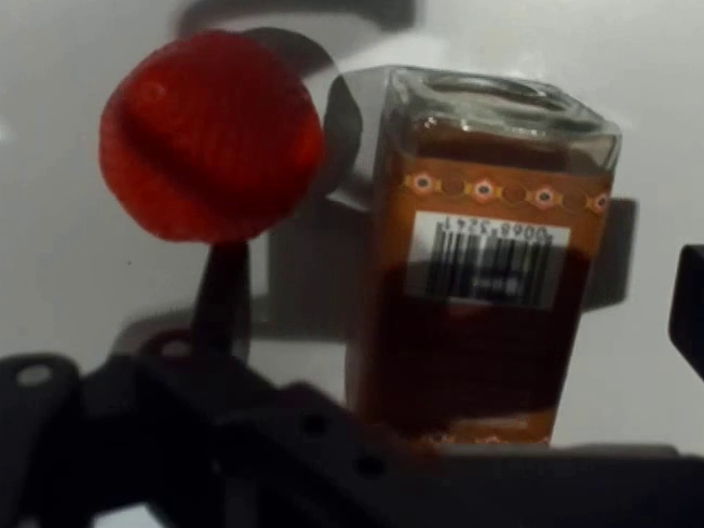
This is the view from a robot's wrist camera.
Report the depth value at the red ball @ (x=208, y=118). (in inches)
6

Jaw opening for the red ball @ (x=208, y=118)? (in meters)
0.04

